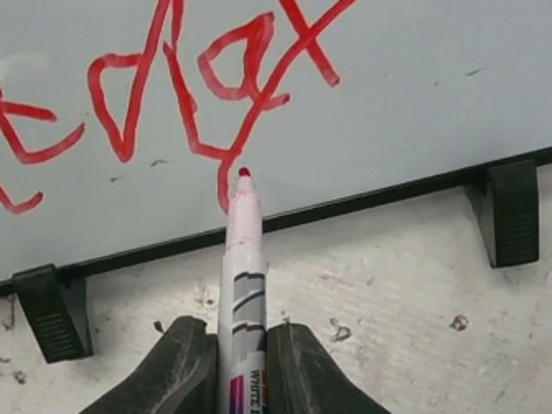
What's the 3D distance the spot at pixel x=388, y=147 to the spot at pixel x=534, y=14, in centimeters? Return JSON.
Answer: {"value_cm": 5.1}
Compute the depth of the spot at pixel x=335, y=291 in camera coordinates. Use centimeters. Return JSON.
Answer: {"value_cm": 23.3}
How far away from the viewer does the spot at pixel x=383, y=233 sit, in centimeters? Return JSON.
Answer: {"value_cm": 23.7}
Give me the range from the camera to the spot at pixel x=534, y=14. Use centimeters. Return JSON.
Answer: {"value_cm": 19.0}
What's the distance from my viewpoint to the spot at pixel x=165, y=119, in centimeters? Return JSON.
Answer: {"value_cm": 19.8}
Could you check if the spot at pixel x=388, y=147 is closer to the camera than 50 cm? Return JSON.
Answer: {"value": true}
